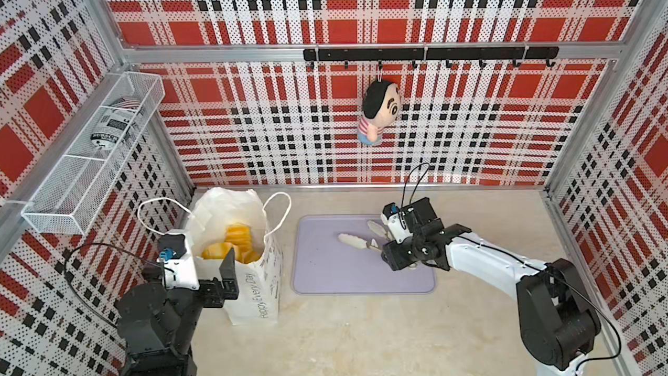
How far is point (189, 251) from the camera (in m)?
0.567
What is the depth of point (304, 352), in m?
0.901
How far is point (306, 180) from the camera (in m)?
1.281
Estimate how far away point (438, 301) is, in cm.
99.3
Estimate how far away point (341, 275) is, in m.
1.030
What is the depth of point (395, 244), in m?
0.877
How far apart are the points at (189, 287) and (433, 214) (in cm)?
47.3
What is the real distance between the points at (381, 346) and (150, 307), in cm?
56.5
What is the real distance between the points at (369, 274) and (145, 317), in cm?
63.4
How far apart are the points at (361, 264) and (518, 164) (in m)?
0.612
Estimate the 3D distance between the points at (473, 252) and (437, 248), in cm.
8.3
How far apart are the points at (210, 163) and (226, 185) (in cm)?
9.9
